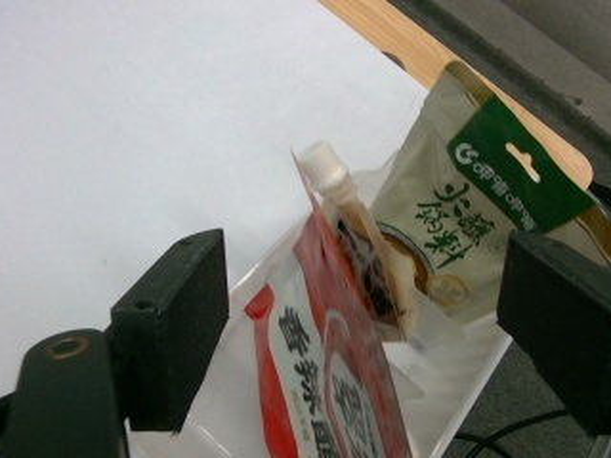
Can you tell how far the spouted pouch at [358, 258] is from the camera (inches)?
Answer: around 9.1 in
What's the distance to point [260, 197] from the camera position (inches)?
Answer: around 13.7 in
what is distance between point [54, 279] and the green header at [503, 174]
Report lengths in inches.
Answer: around 12.0 in
Work out how far point [358, 262] is from the camera's viewpoint. Report lengths in inches.
Answer: around 9.1 in
